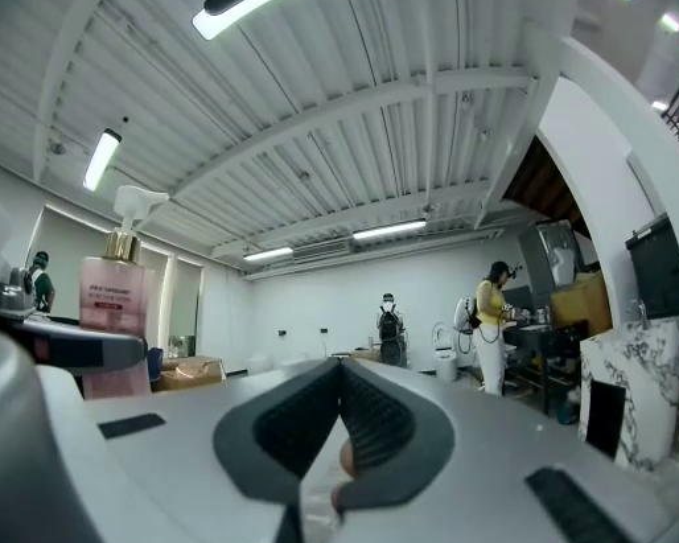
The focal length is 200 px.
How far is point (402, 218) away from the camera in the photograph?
3.596m

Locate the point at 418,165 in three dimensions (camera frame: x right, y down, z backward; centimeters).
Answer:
(104.3, -139.1, -232.7)

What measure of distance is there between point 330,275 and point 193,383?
3.614 metres

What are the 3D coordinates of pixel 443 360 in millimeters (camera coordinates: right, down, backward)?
(1877, 1626, -3241)

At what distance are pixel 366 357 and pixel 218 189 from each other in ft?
11.812

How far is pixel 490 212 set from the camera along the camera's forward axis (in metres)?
3.061

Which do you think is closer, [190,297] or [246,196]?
[246,196]

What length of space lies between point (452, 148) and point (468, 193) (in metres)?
0.862

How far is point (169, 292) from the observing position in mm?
3508

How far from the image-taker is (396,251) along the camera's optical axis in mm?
4100

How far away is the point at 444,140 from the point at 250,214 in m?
3.112

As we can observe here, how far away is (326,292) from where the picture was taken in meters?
4.904

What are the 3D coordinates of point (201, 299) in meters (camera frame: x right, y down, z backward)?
(-3.328, 0.700, -4.242)

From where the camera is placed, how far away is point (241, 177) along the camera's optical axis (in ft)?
7.594

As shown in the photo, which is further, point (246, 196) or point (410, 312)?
point (410, 312)

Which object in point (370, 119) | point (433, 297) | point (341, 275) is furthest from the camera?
point (341, 275)

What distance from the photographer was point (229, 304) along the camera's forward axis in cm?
493.9

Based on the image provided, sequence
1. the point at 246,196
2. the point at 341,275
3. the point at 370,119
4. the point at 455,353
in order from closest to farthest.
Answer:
1. the point at 370,119
2. the point at 246,196
3. the point at 455,353
4. the point at 341,275

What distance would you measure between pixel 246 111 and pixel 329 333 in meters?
4.418

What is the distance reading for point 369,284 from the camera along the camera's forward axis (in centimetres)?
456.8

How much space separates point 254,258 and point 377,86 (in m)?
3.868

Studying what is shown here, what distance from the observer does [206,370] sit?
8.427 ft

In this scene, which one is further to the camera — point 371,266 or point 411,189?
point 371,266
